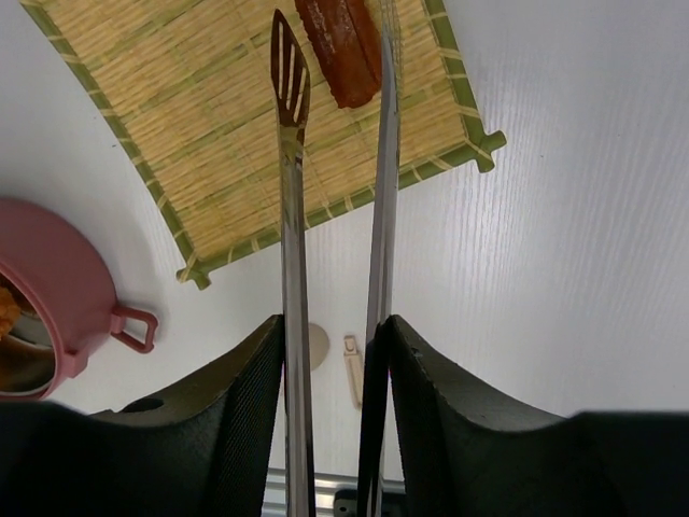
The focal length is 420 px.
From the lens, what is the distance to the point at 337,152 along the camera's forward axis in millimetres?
261

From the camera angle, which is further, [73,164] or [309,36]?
[73,164]

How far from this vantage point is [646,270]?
10.87 inches

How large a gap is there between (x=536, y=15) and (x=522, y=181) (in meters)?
0.09

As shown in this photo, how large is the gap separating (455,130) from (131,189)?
0.727ft

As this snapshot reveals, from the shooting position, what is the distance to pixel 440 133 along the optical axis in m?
0.24

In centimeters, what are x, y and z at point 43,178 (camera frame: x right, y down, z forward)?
(-21.6, -6.0, 30.0)

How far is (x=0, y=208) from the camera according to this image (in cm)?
29.2

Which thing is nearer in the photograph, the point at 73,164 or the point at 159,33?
the point at 159,33

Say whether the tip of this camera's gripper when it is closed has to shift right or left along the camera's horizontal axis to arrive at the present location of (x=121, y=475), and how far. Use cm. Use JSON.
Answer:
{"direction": "left", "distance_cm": 2.0}

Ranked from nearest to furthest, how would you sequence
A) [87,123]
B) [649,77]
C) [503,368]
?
[649,77], [87,123], [503,368]

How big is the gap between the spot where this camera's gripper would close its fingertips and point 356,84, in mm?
148

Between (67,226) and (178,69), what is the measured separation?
0.488ft

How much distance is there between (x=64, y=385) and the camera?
0.39 m

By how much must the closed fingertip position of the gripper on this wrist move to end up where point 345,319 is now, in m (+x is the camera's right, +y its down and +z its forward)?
(0.004, 0.023, 0.170)

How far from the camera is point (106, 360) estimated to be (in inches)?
14.41

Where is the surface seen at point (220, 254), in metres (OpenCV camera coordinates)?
(-0.084, -0.005, 0.286)

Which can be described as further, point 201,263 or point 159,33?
point 201,263

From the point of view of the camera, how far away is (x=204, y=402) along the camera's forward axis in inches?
2.88

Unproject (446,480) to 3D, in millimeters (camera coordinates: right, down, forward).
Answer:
(16, 35, 67)

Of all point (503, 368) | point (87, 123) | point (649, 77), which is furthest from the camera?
point (503, 368)

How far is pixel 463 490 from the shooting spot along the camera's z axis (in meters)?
0.06

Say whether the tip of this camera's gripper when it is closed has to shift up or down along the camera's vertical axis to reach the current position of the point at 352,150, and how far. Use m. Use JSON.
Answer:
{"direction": "up", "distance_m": 0.089}

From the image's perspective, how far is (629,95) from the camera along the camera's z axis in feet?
0.77

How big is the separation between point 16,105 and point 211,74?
0.467 ft

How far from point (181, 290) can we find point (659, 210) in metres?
0.33

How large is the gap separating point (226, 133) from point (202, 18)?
6.4 centimetres
